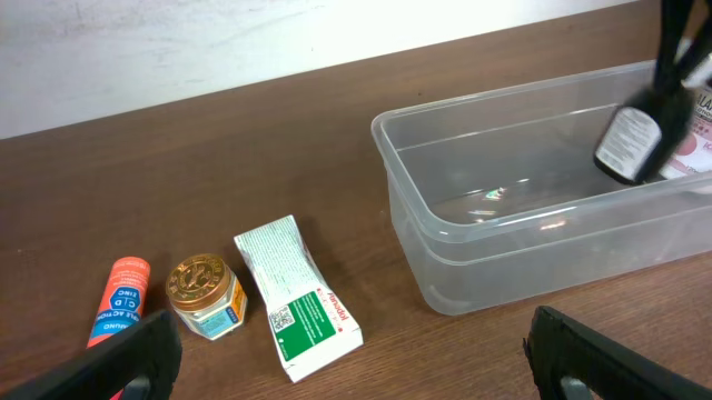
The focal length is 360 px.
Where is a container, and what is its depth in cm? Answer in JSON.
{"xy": [520, 226], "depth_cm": 18.5}
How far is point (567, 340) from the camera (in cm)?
7.8
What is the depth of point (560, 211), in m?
0.187
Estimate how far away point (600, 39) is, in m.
0.595
